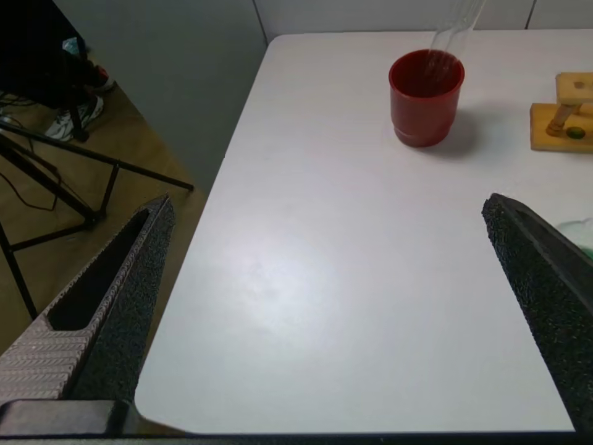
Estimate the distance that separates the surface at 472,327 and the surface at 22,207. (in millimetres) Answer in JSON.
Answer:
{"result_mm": 1952}
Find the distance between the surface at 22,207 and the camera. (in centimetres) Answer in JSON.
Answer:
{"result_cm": 175.6}
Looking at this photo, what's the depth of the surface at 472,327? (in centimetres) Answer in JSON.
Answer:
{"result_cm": 39.1}
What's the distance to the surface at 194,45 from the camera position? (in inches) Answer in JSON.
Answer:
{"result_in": 29.9}
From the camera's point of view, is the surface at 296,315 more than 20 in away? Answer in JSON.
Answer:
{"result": false}
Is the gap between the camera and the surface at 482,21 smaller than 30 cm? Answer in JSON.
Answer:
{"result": false}
